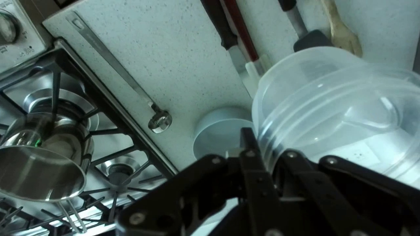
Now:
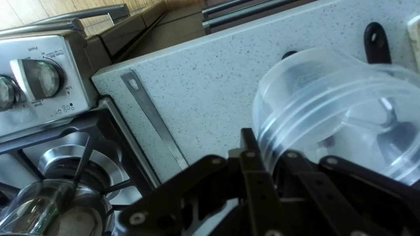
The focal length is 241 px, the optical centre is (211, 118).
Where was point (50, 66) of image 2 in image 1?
[4, 16]
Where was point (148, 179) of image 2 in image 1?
[115, 108]
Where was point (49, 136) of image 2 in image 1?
[20, 76]
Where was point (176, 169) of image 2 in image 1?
[135, 97]
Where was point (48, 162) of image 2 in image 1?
[30, 105]
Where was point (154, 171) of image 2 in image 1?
[118, 101]
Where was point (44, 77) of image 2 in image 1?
[1, 25]
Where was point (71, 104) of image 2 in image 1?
[30, 47]
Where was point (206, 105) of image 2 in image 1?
[145, 36]
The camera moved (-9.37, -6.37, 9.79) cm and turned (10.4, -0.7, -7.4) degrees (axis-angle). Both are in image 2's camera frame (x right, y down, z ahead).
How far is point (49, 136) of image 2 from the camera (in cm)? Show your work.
Match in image 1: (20, 76)
Lens distortion: small
With the camera's turn undone = (20, 76) rotated by (-10.4, 0.7, 7.4) degrees = (33, 97)
Parallax in y = 97 - 136 = -39 px
Pixels from centre = 97 - 118 = -21 px
Depth = (focal length · move down - pixels from centre · move ahead) / parallax = (241 · (-6.37) - (-21) · 9.79) / (-39) = (-1535.17 - (-205.59)) / (-39) = -1329.58 / (-39) = 34.1 cm
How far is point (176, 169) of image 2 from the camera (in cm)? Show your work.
Match in image 1: (135, 97)
Lens distortion: small
With the camera's turn undone = (135, 97) rotated by (-10.4, 0.7, 7.4) degrees = (139, 131)
Parallax in y = 131 - 169 = -38 px
Pixels from centre = 131 - 118 = 13 px
Depth = (focal length · move down - pixels from centre · move ahead) / parallax = (241 · (-6.37) - 13 · 9.79) / (-38) = (-1535.17 - 127.27) / (-38) = -1662.44 / (-38) = 43.7 cm
